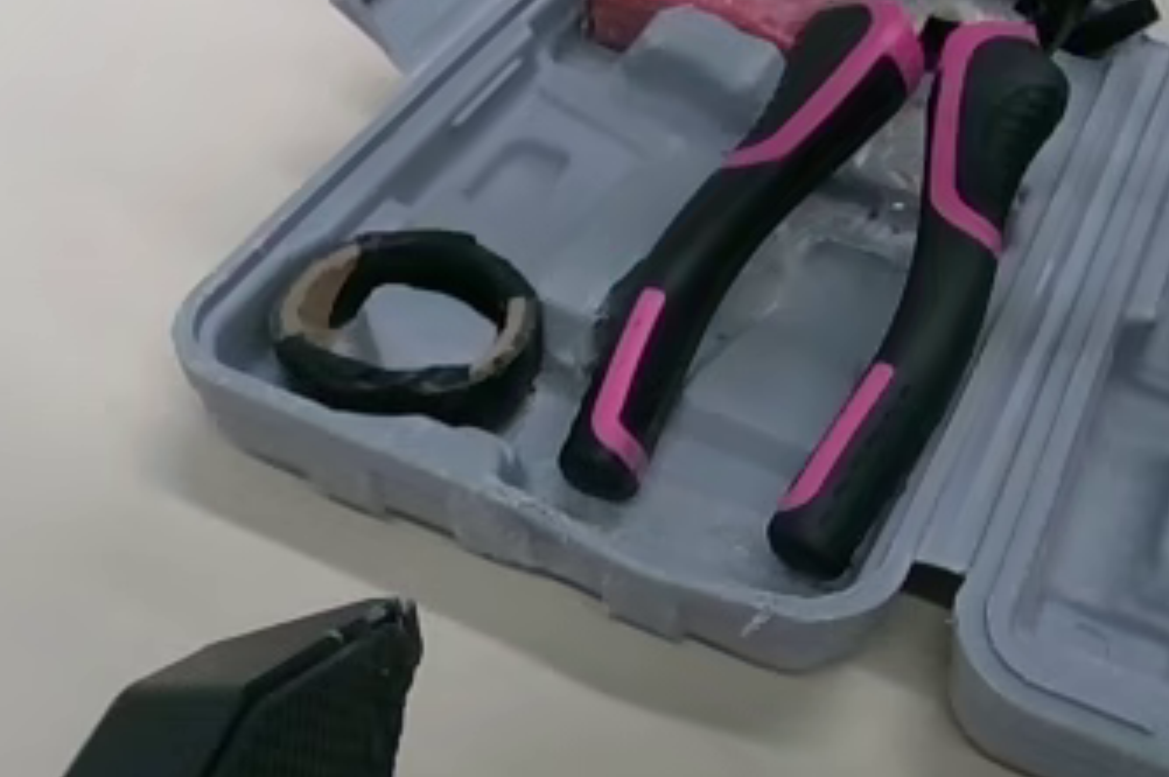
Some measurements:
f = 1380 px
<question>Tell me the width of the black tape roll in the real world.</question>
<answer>Roughly 1.7 inches</answer>
